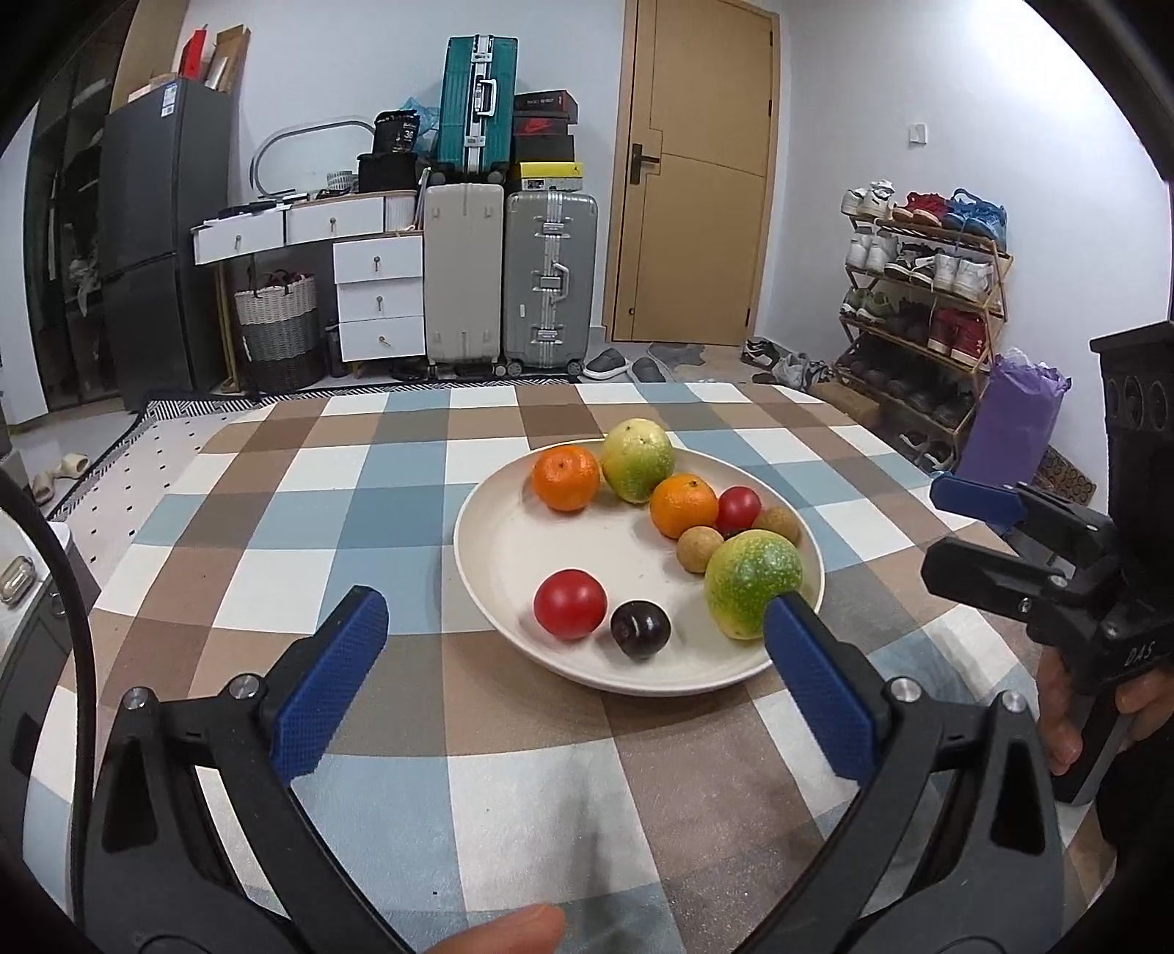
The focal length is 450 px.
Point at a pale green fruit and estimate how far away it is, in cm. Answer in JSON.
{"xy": [637, 459], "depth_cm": 27.1}
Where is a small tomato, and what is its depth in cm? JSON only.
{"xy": [738, 507], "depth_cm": 25.5}
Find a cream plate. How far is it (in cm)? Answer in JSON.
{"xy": [500, 544], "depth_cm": 24.6}
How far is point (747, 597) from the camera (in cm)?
17.8
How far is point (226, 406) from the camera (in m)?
1.420
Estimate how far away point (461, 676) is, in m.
0.176
